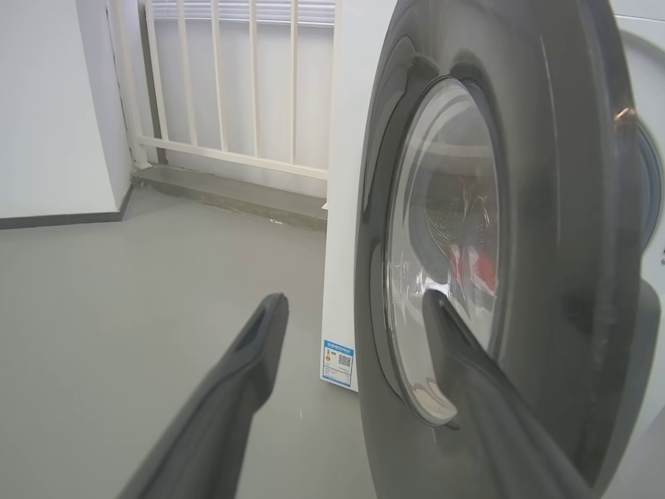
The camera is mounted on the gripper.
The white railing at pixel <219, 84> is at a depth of 61.7 inches.
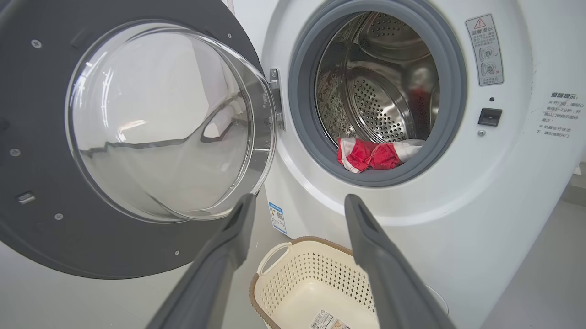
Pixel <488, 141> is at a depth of 11.4 inches.
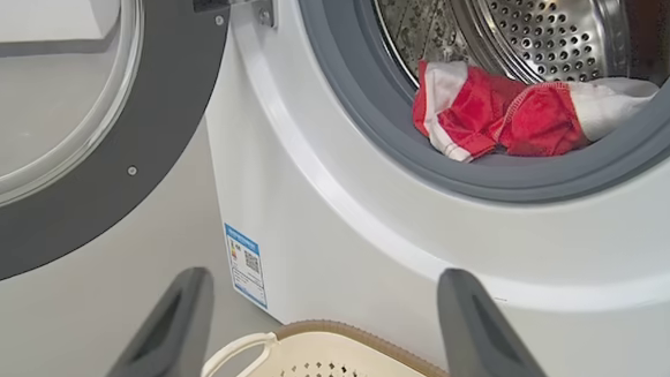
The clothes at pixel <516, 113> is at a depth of 18.0 inches.
